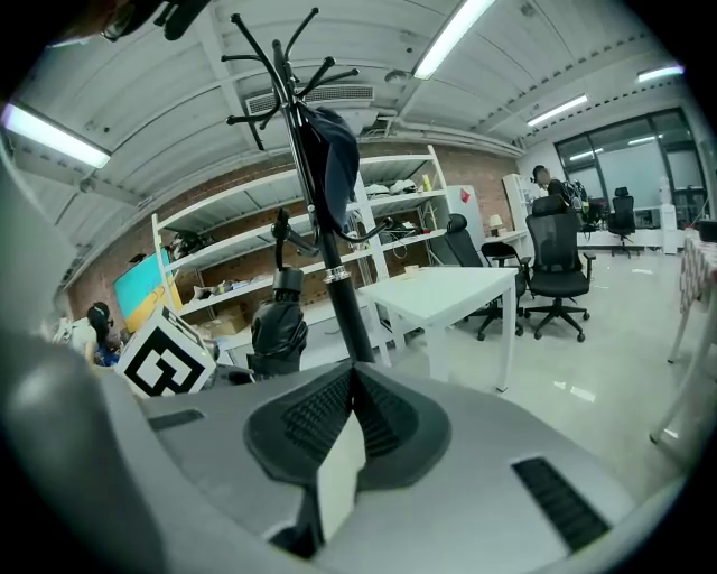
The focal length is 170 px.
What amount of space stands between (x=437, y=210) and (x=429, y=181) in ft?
1.166

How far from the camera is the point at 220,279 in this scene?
1727 mm

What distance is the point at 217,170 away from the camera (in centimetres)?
148.9

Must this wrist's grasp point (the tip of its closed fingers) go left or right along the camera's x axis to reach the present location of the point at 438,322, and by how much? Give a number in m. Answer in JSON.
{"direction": "right", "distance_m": 0.281}

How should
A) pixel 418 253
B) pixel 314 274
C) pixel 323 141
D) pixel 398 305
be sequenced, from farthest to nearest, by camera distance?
pixel 418 253 → pixel 314 274 → pixel 398 305 → pixel 323 141

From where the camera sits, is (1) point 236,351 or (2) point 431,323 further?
(1) point 236,351

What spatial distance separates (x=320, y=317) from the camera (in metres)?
1.451

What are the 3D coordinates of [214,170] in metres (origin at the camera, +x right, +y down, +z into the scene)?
(-1.722, -1.355, 1.456)

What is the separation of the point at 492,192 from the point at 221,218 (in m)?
4.570

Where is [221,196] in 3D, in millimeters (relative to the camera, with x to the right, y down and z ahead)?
(-1146, -728, 1112)

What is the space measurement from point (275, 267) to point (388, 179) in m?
1.813

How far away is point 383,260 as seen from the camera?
4.910 ft

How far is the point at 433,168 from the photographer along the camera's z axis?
161.5cm

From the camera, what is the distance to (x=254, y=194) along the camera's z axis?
133.9 cm

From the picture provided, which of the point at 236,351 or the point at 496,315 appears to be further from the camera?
the point at 236,351

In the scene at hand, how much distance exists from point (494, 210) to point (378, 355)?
3.552 m

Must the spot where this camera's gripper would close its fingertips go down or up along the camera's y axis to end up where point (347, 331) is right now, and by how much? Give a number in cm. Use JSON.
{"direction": "down", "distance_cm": 3.9}

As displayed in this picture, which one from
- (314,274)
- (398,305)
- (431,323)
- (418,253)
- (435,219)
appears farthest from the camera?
(418,253)

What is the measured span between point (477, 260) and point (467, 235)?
0.960 ft

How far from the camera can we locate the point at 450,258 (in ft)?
6.286

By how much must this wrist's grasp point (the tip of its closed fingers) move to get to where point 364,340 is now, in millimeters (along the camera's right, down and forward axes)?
(22, 60, 216)

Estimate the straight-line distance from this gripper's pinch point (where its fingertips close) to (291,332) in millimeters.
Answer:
108

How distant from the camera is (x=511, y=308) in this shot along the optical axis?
2.130 ft

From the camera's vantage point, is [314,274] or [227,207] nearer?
[227,207]

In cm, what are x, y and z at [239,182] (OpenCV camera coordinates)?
(-146.1, -125.1, 166.9)

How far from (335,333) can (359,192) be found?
1519 millimetres

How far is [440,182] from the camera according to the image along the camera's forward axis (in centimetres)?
156.7
